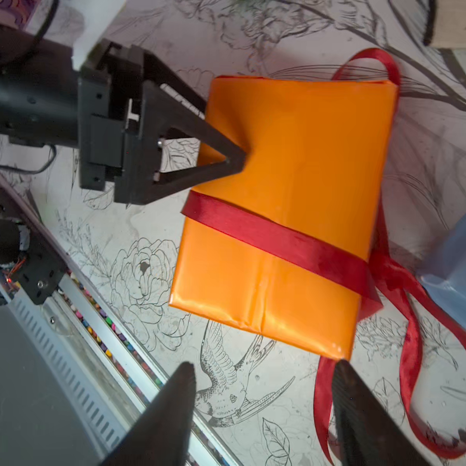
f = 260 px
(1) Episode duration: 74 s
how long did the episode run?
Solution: The episode ran for 74 s.
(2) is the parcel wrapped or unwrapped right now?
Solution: wrapped
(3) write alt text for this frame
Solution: A black robot gripper reaches over a wrapped package with ribbon on a surface printed with floral and bird line drawings.
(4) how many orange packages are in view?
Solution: There is one orange package.
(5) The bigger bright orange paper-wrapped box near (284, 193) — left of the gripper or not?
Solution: No
